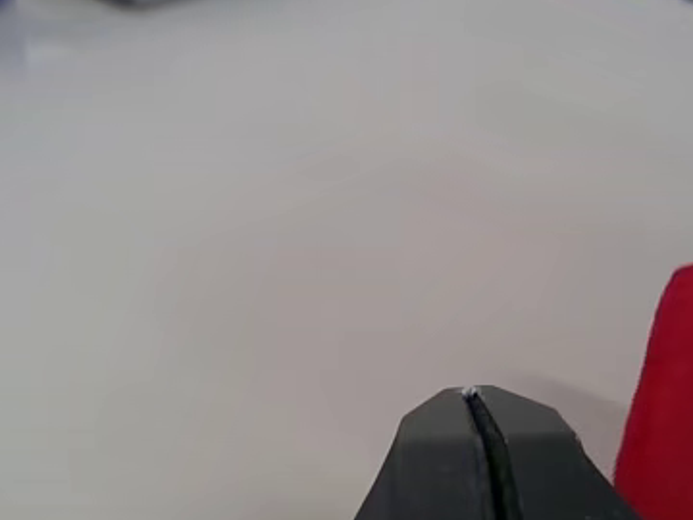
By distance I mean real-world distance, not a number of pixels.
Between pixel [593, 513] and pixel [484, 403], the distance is 0.9 inches.
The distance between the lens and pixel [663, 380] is 4.8 inches.
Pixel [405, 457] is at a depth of 2.9 inches.
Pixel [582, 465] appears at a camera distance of 2.8 inches.
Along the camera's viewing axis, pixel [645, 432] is 4.5 inches out.
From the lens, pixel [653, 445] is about 4.4 inches away.
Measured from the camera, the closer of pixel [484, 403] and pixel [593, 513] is pixel [593, 513].
